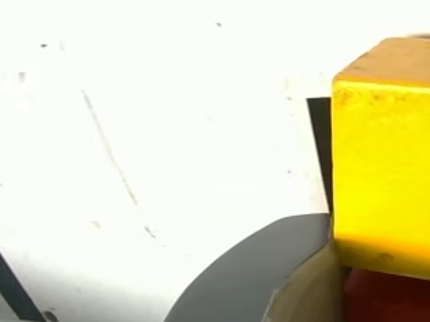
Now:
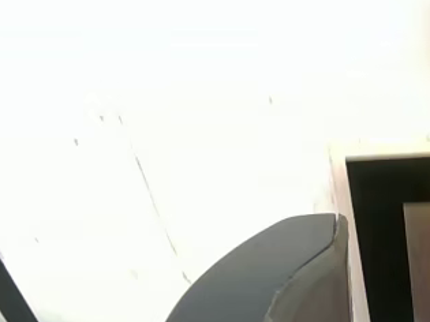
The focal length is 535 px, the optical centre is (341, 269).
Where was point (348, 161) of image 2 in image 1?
[309, 100]
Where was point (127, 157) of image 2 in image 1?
[75, 94]
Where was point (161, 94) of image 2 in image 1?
[102, 19]
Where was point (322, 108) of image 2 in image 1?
[277, 35]
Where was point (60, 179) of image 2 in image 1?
[12, 118]
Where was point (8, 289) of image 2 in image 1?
out of view
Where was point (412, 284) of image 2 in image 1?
hidden
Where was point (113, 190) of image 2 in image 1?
[66, 131]
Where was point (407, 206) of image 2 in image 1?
hidden
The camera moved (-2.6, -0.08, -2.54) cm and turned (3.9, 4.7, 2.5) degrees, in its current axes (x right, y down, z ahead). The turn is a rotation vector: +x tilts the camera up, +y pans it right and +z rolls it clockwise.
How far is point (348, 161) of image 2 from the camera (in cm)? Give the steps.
Match in image 1: (309, 100)
Lens distortion: small
With the camera's turn undone = (309, 100) rotated by (-3.9, -4.7, -2.5) degrees = (259, 140)
Shift in x = 259 - 348 = -89 px
Pixels from centre = 259 - 341 = -82 px
Depth = (focal length * move right - pixels from centre * move ahead) / shift = (535 * (-2.6) - (-82) * (-2.54)) / (-89) = (-1391 - 208.28) / (-89) = -1599.28 / (-89) = 18.0 cm
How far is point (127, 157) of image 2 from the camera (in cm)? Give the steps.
Match in image 1: (75, 94)
Lens distortion: small
With the camera's turn undone = (75, 94) rotated by (-3.9, -4.7, -2.5) degrees = (17, 139)
Shift in x = 17 - 127 = -110 px
Pixels from centre = 17 - 341 = -324 px
Depth = (focal length * move right - pixels from centre * move ahead) / shift = (535 * (-2.6) - (-324) * (-2.54)) / (-110) = (-1391 - 822.96) / (-110) = -2213.96 / (-110) = 20.1 cm
